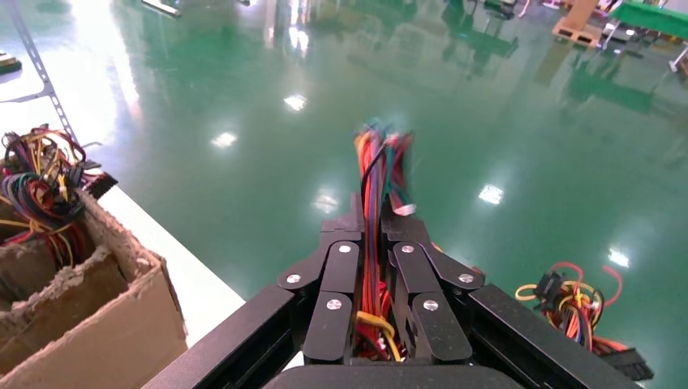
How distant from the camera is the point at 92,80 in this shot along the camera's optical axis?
2.08 metres

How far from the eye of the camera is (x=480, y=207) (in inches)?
71.61

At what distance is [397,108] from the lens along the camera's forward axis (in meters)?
2.44

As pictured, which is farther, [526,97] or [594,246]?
[526,97]

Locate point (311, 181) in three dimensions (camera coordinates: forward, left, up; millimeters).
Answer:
(1775, 179, 83)

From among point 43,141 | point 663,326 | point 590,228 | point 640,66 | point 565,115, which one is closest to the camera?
point 43,141

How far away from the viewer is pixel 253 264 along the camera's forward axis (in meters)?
1.37

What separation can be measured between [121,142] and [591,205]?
252.5cm

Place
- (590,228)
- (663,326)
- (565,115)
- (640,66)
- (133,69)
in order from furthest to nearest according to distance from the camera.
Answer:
(640,66), (565,115), (133,69), (590,228), (663,326)

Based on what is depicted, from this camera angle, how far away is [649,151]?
255.5 cm

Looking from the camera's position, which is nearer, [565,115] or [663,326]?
[663,326]

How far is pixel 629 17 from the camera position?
405.9cm

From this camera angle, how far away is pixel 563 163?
224.6cm

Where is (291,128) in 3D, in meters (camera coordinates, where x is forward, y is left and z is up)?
(2.080, 0.324, 0.412)

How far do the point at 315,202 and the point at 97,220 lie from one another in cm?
131.5

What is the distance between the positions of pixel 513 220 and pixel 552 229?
0.20 metres

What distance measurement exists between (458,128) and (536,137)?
22.62 inches

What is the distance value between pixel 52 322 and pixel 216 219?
119.8 cm

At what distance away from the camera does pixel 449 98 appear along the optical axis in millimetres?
2671

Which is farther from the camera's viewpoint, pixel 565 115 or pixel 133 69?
pixel 565 115

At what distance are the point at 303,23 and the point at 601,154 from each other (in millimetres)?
2709

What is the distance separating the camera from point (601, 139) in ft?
8.39

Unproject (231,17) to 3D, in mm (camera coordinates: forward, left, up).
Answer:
(3170, 1039, 1635)
